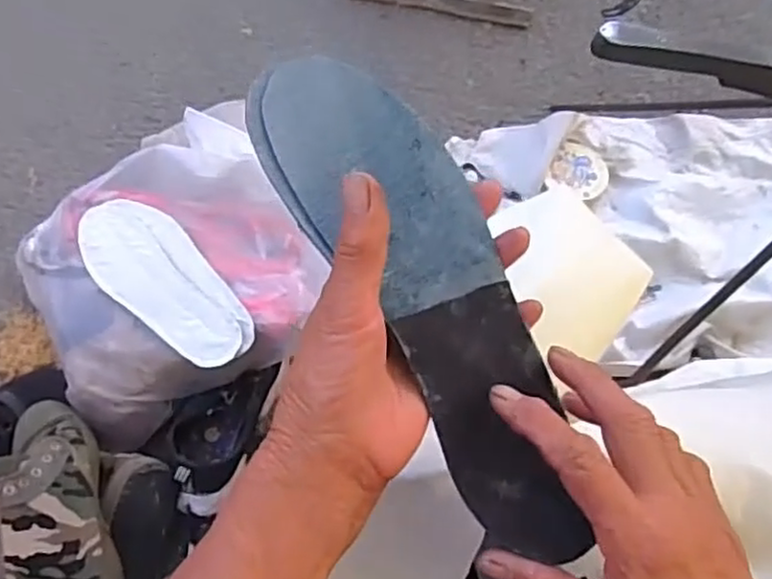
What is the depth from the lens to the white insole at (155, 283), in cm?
78.6
